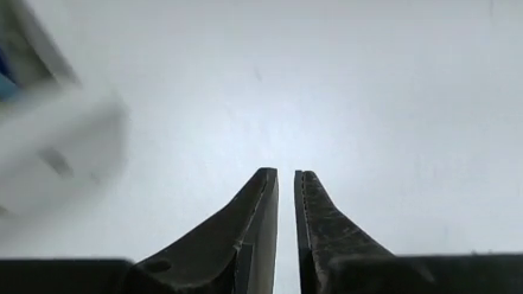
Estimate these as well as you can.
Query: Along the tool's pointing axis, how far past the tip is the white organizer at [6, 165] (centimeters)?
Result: Approximately 0.5 centimeters
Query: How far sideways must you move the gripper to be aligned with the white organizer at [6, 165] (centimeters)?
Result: 9.3 centimeters left
